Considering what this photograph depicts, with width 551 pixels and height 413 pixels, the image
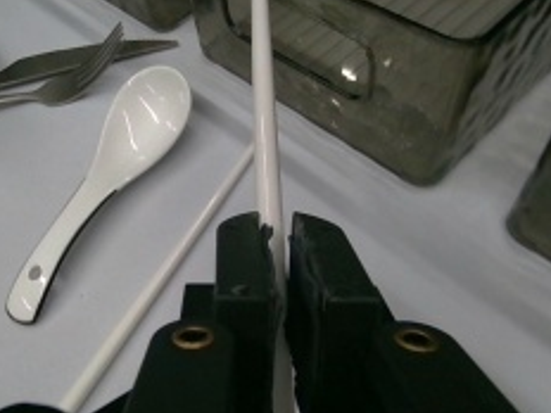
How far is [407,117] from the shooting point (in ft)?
0.665

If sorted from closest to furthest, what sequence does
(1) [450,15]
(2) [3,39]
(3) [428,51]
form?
(3) [428,51] < (1) [450,15] < (2) [3,39]

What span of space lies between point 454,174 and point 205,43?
0.471 ft

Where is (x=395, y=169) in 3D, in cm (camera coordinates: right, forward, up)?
(5.1, 22.9, 1.6)

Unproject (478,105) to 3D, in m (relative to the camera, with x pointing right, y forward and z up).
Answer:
(0.075, 0.203, 0.038)

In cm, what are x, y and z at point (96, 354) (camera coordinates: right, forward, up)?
(-6.9, 19.3, -5.7)

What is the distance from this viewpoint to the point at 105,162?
0.778ft

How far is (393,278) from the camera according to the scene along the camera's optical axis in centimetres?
20.5

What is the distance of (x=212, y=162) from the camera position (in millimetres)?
243

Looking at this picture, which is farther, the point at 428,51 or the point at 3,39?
the point at 3,39

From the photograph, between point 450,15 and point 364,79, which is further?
point 450,15

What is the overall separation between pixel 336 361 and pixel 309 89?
0.179 m

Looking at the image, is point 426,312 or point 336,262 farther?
point 426,312

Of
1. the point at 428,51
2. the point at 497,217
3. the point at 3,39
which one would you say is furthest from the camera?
the point at 3,39

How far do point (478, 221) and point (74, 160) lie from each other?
0.613 ft

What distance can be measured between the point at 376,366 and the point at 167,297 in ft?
0.495

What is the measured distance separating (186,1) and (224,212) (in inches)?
5.70

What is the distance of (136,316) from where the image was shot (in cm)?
20.1

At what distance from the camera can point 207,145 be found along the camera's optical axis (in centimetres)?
24.9

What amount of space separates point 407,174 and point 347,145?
32 millimetres

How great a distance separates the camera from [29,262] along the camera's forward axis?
20.4 centimetres

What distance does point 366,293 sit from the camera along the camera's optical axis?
0.237 feet

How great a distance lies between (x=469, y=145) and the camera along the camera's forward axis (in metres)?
0.230
